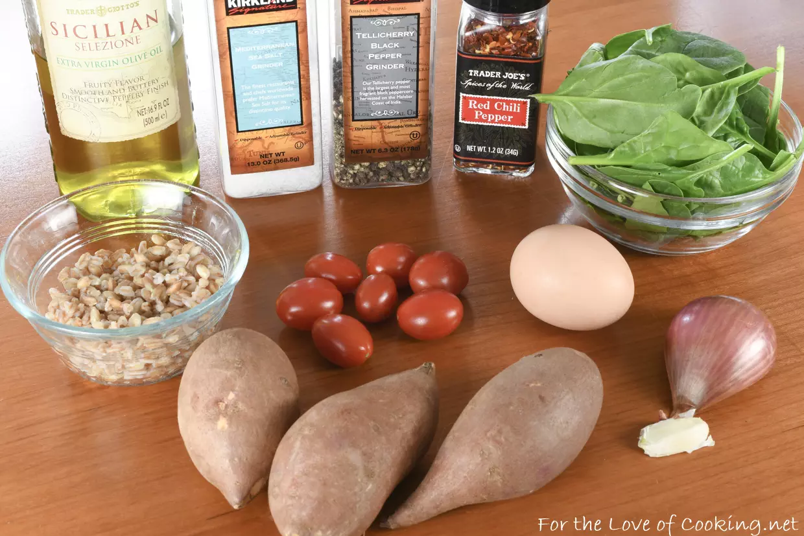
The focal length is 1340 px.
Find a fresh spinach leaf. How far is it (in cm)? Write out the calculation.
Location: (616, 100)
Edges: (535, 97), (699, 87)
Apparent size = sqrt((699 - 535)^2 + (97 - 87)^2) = 164 px
Physical size: about 7.9 cm
Depth = focal length * physical size / apparent size = 1340 * 7.9 / 164 = 64.5 cm
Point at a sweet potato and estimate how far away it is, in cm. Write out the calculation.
Location: (512, 435)
Edges: (388, 526), (596, 367)
Apparent size = sqrt((596 - 388)^2 + (526 - 367)^2) = 262 px
Physical size: about 10.5 cm
Depth = focal length * physical size / apparent size = 1340 * 10.5 / 262 = 53.7 cm
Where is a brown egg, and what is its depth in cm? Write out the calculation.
Location: (572, 278)
Edges: (513, 254), (629, 302)
Apparent size = sqrt((629 - 513)^2 + (302 - 254)^2) = 126 px
Physical size: about 5.7 cm
Depth = focal length * physical size / apparent size = 1340 * 5.7 / 126 = 60.6 cm
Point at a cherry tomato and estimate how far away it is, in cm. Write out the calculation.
Location: (430, 314)
Edges: (397, 320), (462, 308)
Apparent size = sqrt((462 - 397)^2 + (320 - 308)^2) = 66 px
Physical size: about 3.0 cm
Depth = focal length * physical size / apparent size = 1340 * 3.0 / 66 = 60.9 cm
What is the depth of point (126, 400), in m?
0.59
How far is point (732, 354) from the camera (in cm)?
58.9
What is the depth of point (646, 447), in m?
0.57
